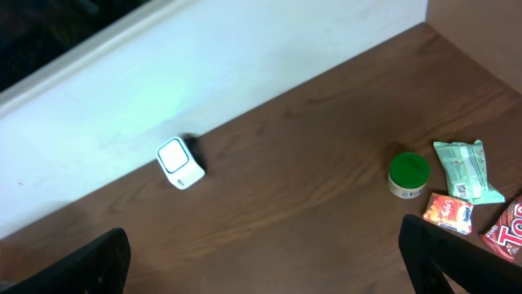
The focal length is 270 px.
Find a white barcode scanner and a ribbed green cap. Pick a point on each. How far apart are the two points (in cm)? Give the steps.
White barcode scanner: pixel (183, 171), depth ≈ 71.0 cm
Ribbed green cap: pixel (409, 167), depth ≈ 49.5 cm
Offset in the image plane ≈ 48.4 cm
Depth offset = 71.0 - 49.5 = 21.5 cm
Distance = √(offset in the image plane² + depth offset²) = √(48.4² + 21.5²) = 53.0 cm
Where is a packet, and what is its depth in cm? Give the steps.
Location: (461, 155)
Edges: (459, 142), (479, 203)
Size in pixels = √((479 - 459)² + (203 - 142)²) = 64 px
Physical size ≈ 12.4 cm
Distance = focal length × physical size / size in pixels = 270 × 12.4 / 64 = 52.3 cm
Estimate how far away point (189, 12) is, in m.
0.532
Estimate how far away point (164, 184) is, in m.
0.800
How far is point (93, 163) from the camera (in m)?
0.801
